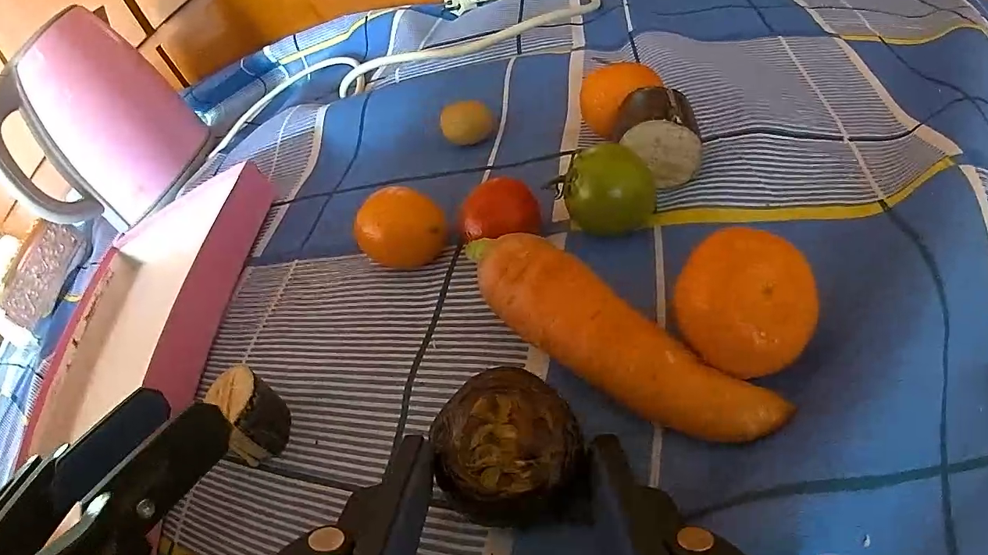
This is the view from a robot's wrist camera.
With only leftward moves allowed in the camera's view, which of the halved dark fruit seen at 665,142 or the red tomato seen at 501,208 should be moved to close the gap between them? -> The halved dark fruit
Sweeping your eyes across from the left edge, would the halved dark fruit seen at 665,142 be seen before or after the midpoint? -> After
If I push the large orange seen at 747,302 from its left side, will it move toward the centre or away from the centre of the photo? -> Away from the centre
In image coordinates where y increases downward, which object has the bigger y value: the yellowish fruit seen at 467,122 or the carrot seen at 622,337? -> The carrot
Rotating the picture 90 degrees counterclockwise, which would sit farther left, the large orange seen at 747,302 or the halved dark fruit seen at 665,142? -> The halved dark fruit
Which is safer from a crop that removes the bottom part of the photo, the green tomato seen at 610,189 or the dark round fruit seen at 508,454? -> The green tomato
